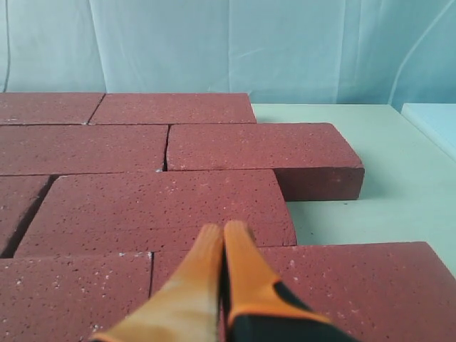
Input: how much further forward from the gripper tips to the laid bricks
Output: Roughly 8 inches ahead of the tips.
